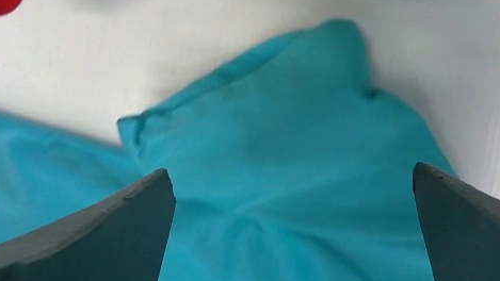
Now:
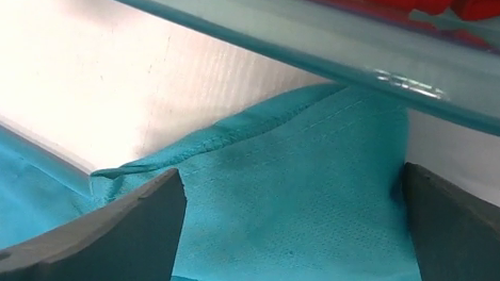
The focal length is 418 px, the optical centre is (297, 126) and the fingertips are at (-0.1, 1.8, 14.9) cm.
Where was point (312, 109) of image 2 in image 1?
[289, 47]
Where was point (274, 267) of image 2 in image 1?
[273, 177]
